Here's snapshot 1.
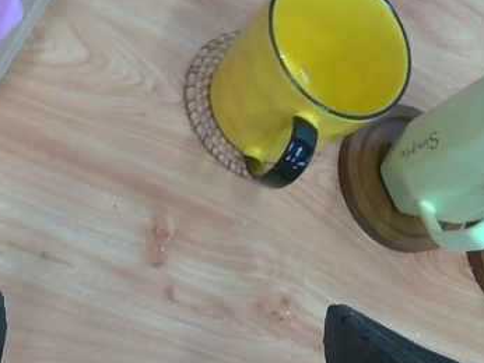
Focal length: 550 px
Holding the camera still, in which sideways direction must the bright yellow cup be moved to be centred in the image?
Left.
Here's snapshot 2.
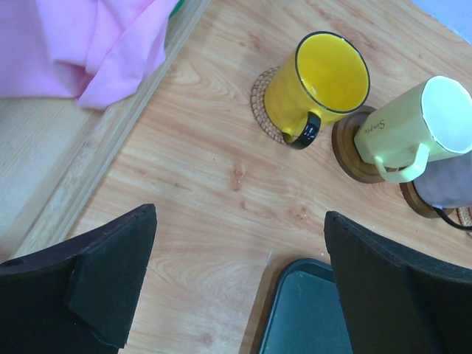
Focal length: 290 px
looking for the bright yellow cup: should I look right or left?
Right.
